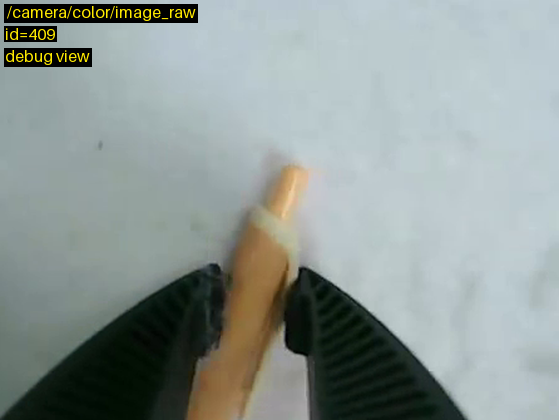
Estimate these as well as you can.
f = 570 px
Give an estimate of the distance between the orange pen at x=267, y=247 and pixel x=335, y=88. Roughly 0.043 m.
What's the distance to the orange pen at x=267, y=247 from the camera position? Roughly 0.145 m.
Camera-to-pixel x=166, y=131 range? Roughly 0.145 m.
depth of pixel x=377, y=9 Roughly 0.134 m.
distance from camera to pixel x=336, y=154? Roughly 0.143 m.
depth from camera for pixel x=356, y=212 Roughly 0.146 m.
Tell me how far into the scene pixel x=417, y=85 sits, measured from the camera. Roughly 0.138 m.
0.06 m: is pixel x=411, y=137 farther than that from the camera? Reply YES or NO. YES.
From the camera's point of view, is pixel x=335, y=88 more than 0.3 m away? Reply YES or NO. NO.
